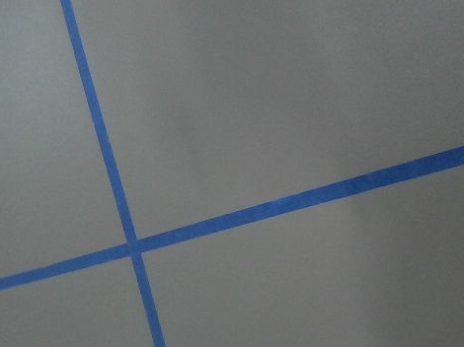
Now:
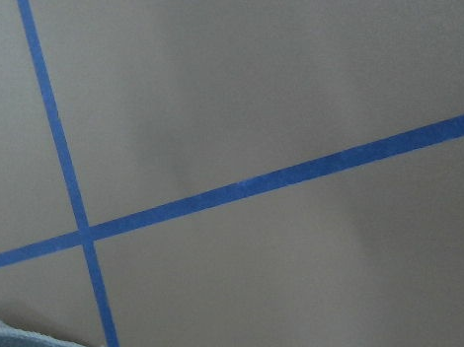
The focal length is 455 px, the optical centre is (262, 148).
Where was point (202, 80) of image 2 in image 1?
[240, 108]
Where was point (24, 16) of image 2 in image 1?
[76, 49]
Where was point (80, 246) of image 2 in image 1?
[129, 258]
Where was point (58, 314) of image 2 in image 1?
[109, 319]
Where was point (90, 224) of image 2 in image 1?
[138, 237]
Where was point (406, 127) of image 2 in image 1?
[427, 152]
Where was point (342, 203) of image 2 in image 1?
[369, 220]
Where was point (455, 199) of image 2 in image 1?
out of view
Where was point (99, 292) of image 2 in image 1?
[146, 299]
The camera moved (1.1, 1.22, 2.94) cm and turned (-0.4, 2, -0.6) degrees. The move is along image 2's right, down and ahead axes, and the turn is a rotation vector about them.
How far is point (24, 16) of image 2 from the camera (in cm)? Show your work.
In image 1: (76, 49)
Lens distortion: small
Corrected for the turn = (76, 49) rotated by (0.4, -2, 0.6) degrees = (58, 42)
Shift in x = 58 − 24 = 34 px
Pixels from centre = 58 − 262 = -204 px
Depth = (focal length × move right − pixels from centre × move ahead) ÷ shift = (455 × 1.1 − (-204) × 2.94) ÷ 34 = (500.5 − (-599.76)) ÷ 34 = 1100.26 ÷ 34 = 32.4 cm
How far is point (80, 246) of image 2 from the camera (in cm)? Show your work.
In image 1: (129, 258)
Lens distortion: small
Corrected for the turn = (129, 258) rotated by (0.4, -2, 0.6) degrees = (111, 254)
Shift in x = 111 − 80 = 31 px
Pixels from centre = 111 − 262 = -151 px
Depth = (focal length × move right − pixels from centre × move ahead) ÷ shift = (455 × 1.1 − (-151) × 2.94) ÷ 31 = (500.5 − (-443.94)) ÷ 31 = 944.44 ÷ 31 = 30.5 cm
